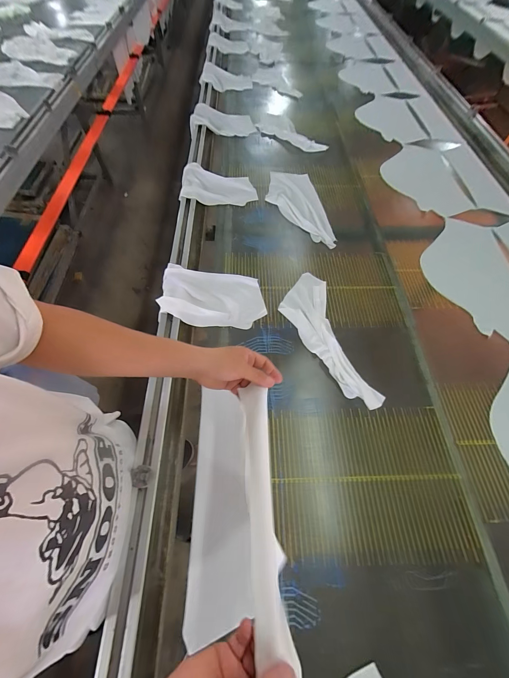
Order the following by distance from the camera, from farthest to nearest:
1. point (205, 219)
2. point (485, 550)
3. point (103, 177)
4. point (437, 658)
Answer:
point (103, 177) > point (205, 219) > point (485, 550) > point (437, 658)

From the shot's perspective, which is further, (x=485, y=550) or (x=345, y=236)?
(x=345, y=236)

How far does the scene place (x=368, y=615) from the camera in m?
0.44

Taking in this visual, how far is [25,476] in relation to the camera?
24.7 centimetres

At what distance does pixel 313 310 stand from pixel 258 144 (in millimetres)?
894

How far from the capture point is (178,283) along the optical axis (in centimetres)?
71.7

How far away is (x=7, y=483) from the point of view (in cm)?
22.9

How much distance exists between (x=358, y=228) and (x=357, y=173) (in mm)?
341

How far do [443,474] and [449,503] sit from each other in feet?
0.17

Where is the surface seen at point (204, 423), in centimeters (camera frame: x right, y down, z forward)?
(-10.7, 18.0, 56.1)

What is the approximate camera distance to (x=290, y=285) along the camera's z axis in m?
0.77

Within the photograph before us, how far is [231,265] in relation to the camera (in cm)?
86.5

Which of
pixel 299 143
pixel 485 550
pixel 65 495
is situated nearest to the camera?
pixel 65 495

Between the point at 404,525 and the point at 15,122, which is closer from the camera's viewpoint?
the point at 404,525

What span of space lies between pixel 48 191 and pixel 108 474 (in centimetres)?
256.7

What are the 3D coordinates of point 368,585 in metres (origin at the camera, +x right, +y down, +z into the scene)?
(0.198, 0.429, 0.459)

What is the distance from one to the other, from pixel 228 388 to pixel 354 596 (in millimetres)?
418

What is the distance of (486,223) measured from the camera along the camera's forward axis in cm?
101.4

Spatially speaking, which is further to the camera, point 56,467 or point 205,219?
point 205,219

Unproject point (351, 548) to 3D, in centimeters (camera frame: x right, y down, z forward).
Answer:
(17.7, 38.2, 48.2)

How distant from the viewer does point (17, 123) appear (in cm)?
125.6

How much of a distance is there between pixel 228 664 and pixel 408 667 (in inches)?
13.35

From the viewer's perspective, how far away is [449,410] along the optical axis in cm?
61.2
